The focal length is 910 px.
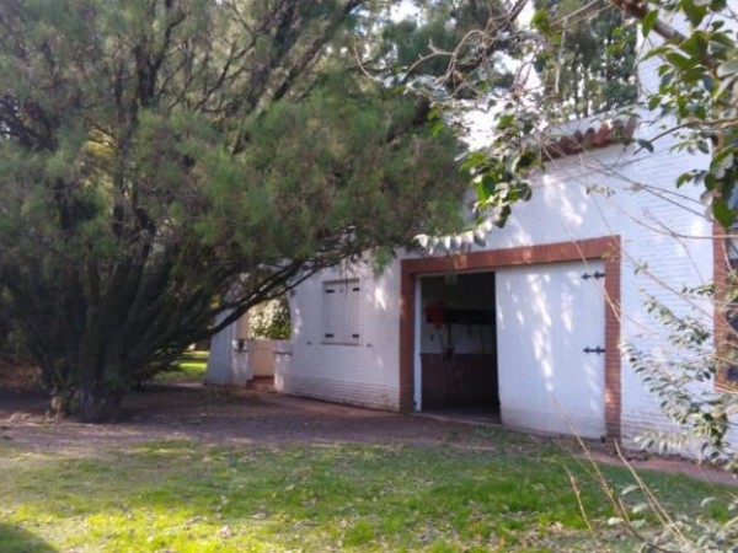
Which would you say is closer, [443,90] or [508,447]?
[443,90]

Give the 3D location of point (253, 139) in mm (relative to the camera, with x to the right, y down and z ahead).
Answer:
(-1381, -1648, 11000)

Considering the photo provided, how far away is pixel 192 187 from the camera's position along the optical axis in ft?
35.8

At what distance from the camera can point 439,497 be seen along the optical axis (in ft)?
25.5

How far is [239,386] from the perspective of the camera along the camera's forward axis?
21.6m

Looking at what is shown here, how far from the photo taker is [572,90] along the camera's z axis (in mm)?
6407

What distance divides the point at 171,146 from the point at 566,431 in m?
6.33

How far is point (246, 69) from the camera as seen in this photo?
39.8ft

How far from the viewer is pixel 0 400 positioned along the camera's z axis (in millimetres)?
17302

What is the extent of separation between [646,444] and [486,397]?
13.7 metres

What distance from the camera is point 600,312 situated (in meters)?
11.7

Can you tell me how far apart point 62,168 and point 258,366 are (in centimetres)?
1155

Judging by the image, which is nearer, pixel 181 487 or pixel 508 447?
pixel 181 487

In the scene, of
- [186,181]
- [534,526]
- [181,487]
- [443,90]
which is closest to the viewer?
[443,90]

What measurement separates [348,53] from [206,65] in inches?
75.3

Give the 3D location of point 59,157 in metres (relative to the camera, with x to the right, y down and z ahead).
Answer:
(-3.64, -1.40, 10.81)

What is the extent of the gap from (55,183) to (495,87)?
7.60 meters

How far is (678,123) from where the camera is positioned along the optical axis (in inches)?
134

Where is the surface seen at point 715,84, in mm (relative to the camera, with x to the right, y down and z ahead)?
(1007, -560, 2640)

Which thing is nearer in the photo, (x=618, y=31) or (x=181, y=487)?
(x=618, y=31)

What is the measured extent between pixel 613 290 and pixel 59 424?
7.95 m

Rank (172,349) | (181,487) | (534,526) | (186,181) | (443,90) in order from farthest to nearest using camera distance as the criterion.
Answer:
(172,349) > (186,181) > (181,487) > (534,526) > (443,90)

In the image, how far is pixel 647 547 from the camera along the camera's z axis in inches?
126
